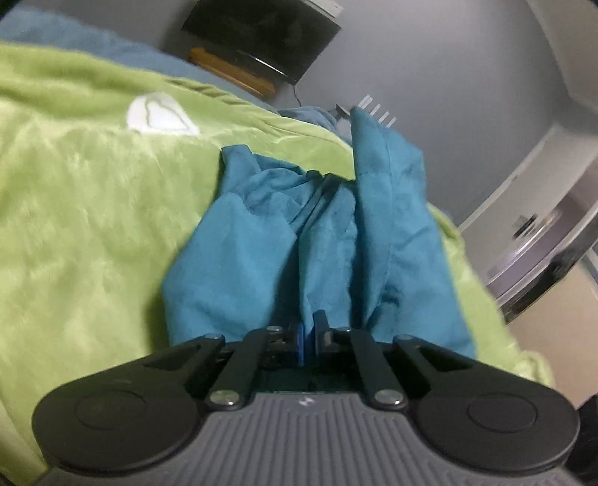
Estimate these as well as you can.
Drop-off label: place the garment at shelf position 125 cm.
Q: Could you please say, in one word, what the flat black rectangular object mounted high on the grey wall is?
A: Television
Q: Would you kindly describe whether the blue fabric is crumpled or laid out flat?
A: The blue fabric is crumpled and bunched up.
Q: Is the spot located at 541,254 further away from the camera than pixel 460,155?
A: No
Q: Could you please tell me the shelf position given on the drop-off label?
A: The shelf position given is 125 cm.
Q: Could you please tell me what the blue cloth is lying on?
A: The green blanket
